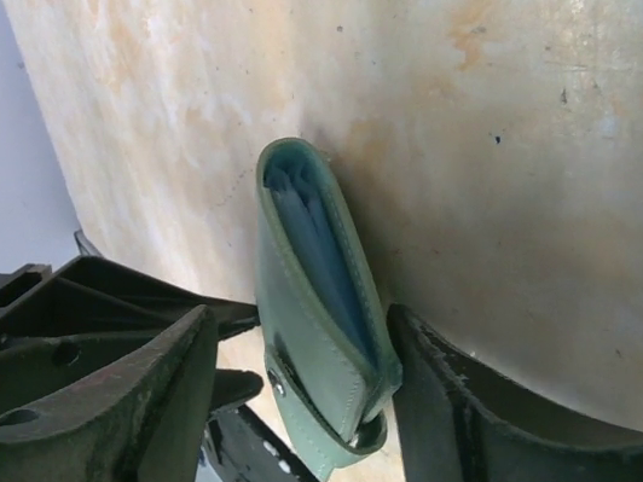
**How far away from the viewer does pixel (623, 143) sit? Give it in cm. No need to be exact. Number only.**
9

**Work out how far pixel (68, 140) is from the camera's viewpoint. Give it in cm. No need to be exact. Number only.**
50

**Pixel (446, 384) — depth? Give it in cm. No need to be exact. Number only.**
9

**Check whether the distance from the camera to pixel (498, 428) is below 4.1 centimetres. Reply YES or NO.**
NO

